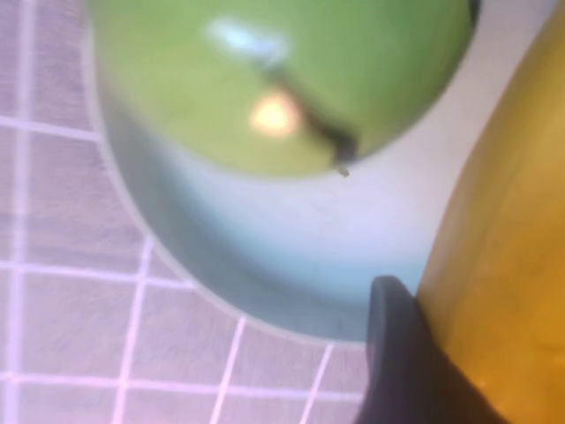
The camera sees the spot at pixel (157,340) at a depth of 198 mm.
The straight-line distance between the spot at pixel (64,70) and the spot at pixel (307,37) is 85 mm.
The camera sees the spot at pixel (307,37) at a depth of 87 mm.
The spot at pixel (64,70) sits 145 mm from the camera.
